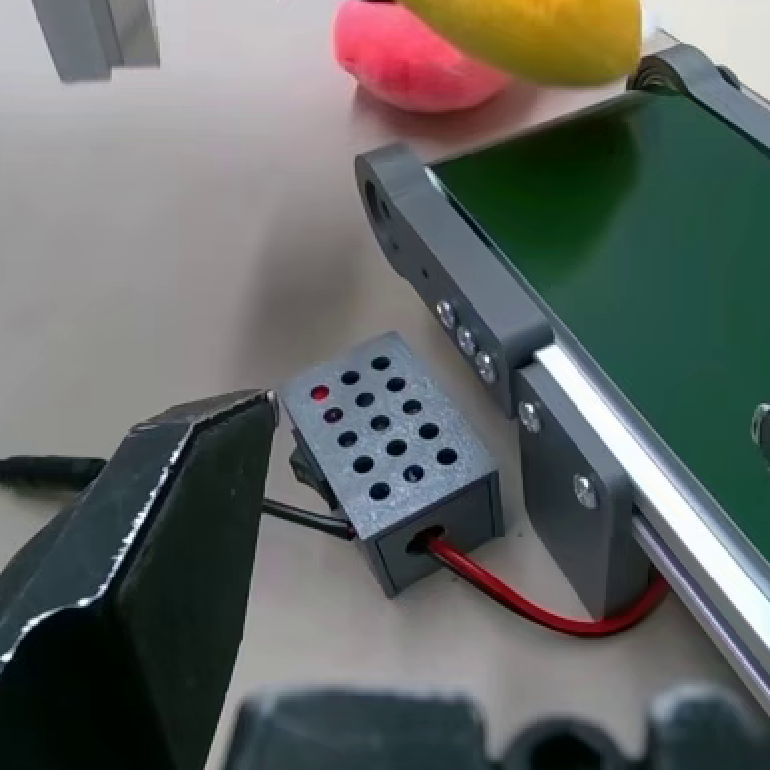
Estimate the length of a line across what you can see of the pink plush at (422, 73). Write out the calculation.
Real size ≈ 7.1 cm
Endpoints: (335, 17), (472, 106)
Apparent size = √((472 − 335)² + (106 − 17)²) = 163 px
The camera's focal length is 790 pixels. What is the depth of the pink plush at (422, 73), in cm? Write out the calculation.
Distance from the camera = focal length × real size / apparent size = 790 × 7.1 / 163 = 34.4 cm
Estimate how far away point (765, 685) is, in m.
0.140
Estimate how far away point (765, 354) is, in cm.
18.1
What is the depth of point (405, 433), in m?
0.212
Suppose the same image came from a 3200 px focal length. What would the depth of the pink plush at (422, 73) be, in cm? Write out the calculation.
Distance from the camera = focal length × real size / apparent size = 3200 × 7.1 / 163 = 139.4 cm
